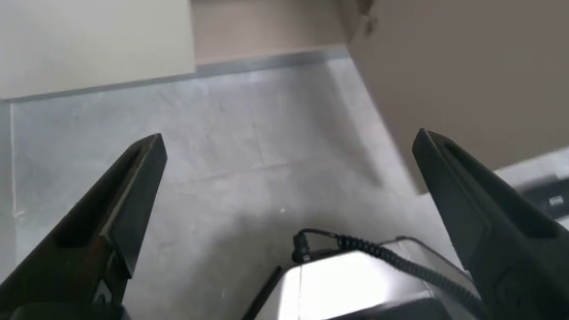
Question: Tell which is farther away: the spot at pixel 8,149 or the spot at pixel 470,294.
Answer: The spot at pixel 8,149.

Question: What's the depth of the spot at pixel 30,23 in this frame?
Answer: 17.3 inches.

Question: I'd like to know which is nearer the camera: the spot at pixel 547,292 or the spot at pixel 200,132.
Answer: The spot at pixel 547,292.

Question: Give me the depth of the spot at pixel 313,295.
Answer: 20.5 inches.

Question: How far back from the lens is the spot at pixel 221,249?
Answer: 28.7 inches.

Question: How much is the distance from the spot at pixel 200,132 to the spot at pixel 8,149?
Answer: 15.6 inches.

